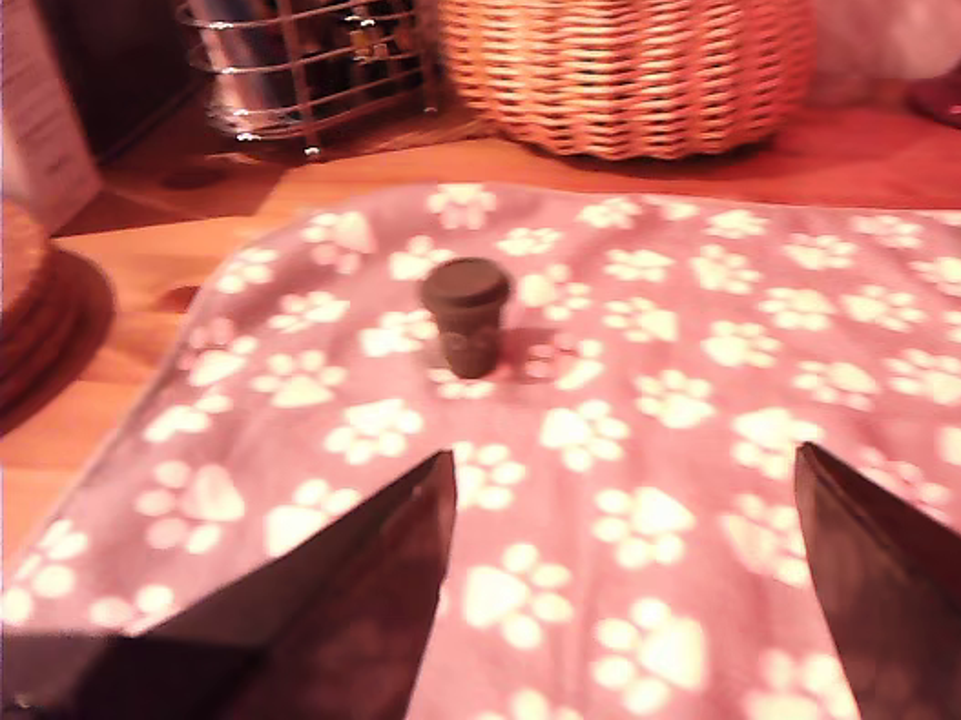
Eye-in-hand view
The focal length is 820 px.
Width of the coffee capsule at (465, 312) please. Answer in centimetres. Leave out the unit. 2.7
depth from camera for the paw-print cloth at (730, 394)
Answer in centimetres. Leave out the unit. 32.1
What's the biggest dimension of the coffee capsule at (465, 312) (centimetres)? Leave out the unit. 4.6
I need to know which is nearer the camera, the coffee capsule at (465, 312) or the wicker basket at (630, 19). coffee capsule
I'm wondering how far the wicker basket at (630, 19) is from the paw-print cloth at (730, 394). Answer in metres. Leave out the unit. 0.205
